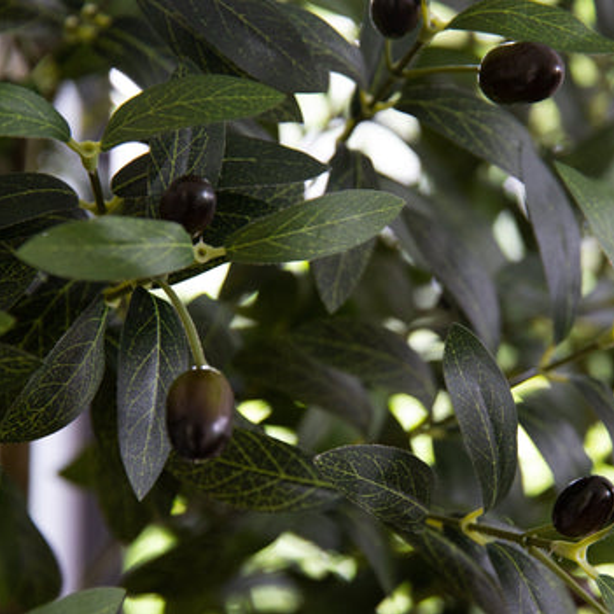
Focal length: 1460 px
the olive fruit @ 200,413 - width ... 15mm.
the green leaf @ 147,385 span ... 51mm.
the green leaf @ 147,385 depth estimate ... 365mm.
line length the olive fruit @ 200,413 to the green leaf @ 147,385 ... 44mm.
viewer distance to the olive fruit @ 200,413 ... 325mm.
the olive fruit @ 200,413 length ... 21mm.
